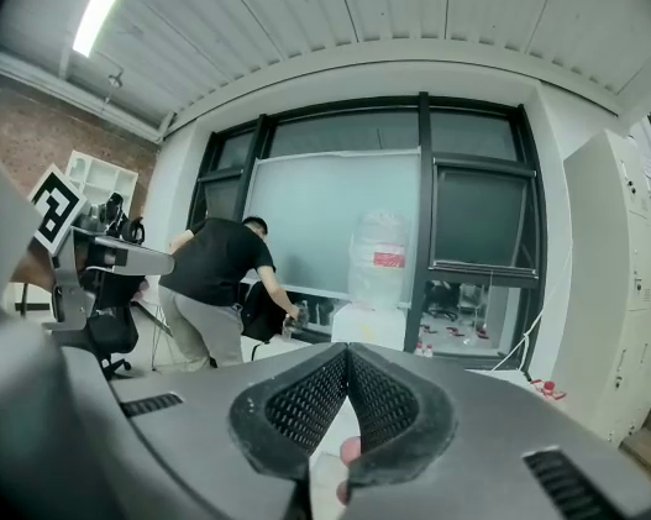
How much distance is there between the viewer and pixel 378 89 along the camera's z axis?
4.075ft

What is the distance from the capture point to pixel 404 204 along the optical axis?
1.282 meters

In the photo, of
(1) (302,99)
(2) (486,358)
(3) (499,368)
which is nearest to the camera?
(3) (499,368)

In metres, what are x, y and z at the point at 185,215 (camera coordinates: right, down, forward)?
(-1.810, -0.547, 2.110)

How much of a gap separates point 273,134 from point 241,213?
100.2 centimetres

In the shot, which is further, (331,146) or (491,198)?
(331,146)

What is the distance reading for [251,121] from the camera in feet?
6.301

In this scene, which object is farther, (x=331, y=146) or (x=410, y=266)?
(x=331, y=146)

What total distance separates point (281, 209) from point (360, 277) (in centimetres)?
119.7

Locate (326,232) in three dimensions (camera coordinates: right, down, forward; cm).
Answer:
(0.8, -22.2, 151.0)

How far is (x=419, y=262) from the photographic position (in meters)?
1.147

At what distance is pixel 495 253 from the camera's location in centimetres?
104.6

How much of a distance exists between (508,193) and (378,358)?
173.0 cm

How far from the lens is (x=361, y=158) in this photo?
142.2 cm

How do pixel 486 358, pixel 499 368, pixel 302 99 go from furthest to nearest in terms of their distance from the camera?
pixel 302 99 > pixel 486 358 > pixel 499 368

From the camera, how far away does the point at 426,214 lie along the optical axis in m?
1.138

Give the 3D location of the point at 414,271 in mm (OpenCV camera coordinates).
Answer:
(617, 82, 1209)

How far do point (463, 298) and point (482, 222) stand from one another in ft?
1.914

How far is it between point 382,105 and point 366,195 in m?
0.949

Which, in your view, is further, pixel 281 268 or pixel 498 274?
pixel 281 268

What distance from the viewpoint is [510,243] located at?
1000 mm

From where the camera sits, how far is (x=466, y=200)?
112.6 cm

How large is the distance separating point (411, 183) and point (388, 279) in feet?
3.067
